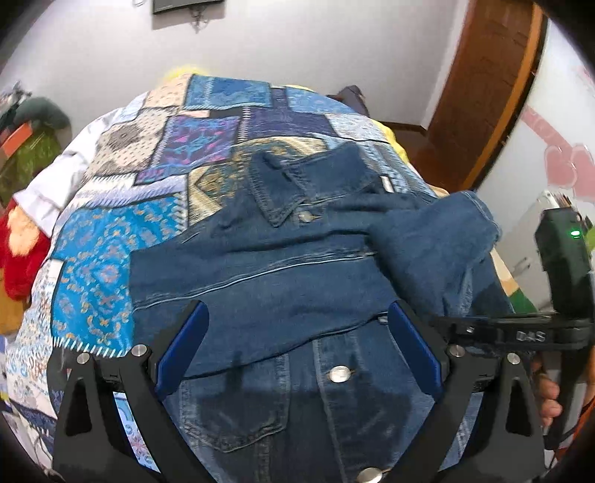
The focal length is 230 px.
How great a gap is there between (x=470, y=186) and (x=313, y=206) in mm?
1296

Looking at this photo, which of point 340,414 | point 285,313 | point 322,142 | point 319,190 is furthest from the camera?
point 322,142

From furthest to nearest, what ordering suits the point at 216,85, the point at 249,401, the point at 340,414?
1. the point at 216,85
2. the point at 249,401
3. the point at 340,414

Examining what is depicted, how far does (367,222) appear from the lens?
0.31 m

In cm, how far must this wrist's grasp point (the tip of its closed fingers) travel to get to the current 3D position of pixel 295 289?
11.9

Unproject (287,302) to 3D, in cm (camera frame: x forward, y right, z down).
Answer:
(23.8, -1.1, 6.7)

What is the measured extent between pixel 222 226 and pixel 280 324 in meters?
0.16

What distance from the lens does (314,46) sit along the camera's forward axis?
1.10 m

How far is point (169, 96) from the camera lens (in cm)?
49.7

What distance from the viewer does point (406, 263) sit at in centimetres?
22.9

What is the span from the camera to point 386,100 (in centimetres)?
162.6

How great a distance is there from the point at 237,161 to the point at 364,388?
362 millimetres

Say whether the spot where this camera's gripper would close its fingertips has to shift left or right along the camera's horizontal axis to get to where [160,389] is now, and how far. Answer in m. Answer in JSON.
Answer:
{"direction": "left", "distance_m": 0.045}

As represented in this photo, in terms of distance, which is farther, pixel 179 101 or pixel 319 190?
pixel 179 101

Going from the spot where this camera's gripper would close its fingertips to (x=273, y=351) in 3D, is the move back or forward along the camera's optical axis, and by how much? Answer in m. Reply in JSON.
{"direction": "forward", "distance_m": 0.078}

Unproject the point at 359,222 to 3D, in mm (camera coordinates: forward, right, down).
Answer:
(312, 86, -25)

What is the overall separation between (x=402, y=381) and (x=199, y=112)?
70.1 cm

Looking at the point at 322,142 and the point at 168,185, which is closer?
the point at 168,185

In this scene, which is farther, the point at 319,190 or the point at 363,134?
the point at 363,134

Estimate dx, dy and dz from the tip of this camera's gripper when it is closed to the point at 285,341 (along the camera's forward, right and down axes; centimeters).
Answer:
(8.3, -1.2, 6.7)

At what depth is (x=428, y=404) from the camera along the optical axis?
13.3 cm

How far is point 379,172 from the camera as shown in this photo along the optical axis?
0.38 metres

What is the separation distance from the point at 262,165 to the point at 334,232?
5.43 inches

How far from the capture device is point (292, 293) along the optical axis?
9.61 inches

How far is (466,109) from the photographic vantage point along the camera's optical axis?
53.26 inches

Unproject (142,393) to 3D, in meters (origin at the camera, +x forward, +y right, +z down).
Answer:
(0.044, -0.046, 0.045)

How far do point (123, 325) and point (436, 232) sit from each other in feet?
1.44
